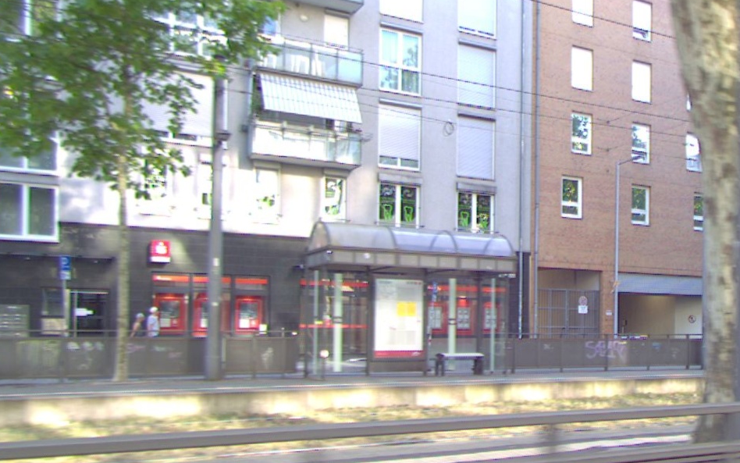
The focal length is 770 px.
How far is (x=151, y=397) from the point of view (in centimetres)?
1256

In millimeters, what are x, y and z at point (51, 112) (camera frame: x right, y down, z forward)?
(-5537, -1981, 15429)

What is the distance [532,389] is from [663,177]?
23472mm

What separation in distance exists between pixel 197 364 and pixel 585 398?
7.84m

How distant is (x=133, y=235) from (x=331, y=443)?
18891 millimetres

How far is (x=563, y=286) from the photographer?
1293 inches

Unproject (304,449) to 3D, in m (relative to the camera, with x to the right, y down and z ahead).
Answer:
(-0.77, 2.48, 9.25)

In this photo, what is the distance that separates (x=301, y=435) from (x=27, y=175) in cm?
1862

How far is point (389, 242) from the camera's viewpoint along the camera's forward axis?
52.7 feet

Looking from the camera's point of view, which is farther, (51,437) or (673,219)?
(673,219)

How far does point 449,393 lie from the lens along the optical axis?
1421 centimetres

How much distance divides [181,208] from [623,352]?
50.6 ft

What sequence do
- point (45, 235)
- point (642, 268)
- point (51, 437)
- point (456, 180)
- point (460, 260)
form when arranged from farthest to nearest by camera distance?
point (642, 268), point (456, 180), point (45, 235), point (460, 260), point (51, 437)

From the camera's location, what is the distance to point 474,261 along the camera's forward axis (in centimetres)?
1649

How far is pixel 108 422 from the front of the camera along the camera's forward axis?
12.2 metres

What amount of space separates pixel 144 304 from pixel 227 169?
5.12m

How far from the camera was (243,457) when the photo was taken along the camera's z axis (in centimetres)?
872

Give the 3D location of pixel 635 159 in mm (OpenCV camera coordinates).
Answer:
(12199, -3278, 34389)

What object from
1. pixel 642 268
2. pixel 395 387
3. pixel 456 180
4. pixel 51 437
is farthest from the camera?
pixel 642 268

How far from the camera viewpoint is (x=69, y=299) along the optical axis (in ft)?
85.2

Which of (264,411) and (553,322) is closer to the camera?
(264,411)

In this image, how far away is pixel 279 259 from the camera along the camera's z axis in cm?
2837

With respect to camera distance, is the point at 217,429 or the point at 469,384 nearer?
the point at 217,429
